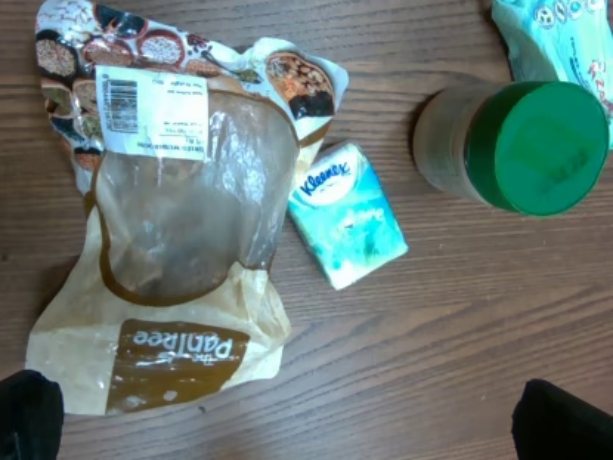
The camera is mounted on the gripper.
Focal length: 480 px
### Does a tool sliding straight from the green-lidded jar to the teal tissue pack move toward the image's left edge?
yes

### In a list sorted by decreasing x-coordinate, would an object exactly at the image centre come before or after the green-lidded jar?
after

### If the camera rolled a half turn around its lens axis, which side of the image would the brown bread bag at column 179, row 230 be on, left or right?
right

